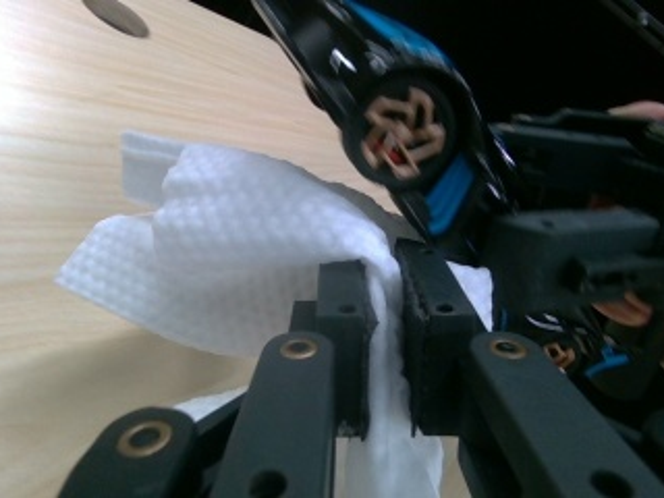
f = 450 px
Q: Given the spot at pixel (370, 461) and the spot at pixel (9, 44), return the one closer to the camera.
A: the spot at pixel (370, 461)
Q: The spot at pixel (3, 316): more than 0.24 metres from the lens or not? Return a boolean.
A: false
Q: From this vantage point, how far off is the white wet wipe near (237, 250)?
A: about 0.097 metres
